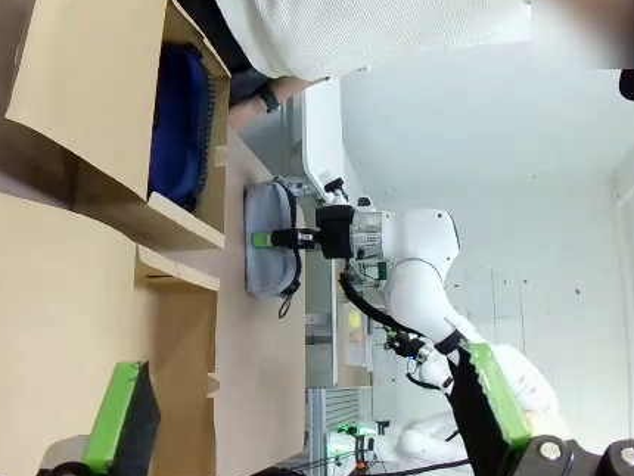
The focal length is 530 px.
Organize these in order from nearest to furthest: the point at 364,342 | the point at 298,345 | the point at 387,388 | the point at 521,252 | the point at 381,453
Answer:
the point at 298,345
the point at 381,453
the point at 364,342
the point at 387,388
the point at 521,252

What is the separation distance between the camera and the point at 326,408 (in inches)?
78.38

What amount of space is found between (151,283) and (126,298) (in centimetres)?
15.4

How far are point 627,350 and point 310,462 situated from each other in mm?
2772

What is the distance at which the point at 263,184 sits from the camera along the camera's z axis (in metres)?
0.986

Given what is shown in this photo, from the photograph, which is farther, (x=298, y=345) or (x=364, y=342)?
(x=364, y=342)

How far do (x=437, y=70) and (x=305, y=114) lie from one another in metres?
1.639

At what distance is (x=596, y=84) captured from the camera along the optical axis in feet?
9.662

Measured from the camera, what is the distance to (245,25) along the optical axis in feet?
2.795

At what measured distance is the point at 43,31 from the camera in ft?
0.989

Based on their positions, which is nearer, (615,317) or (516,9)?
(516,9)

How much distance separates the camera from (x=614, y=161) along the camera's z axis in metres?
3.631

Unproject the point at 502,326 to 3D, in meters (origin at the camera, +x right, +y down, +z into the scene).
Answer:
(1.330, 0.632, 3.652)

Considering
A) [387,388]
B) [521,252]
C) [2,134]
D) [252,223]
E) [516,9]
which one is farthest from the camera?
[521,252]

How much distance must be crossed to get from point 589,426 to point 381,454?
215.8 centimetres

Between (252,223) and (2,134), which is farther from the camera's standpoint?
(252,223)

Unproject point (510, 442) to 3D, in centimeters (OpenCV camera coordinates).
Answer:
(4.2, 4.4, 10.5)

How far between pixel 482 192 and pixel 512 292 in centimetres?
81.6

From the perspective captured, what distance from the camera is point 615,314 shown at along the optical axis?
11.577 feet

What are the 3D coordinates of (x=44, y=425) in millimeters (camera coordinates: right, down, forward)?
(-175, 124, 302)

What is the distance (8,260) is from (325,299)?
1.933 metres

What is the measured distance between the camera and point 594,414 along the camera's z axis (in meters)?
3.320

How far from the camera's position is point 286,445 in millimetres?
1071
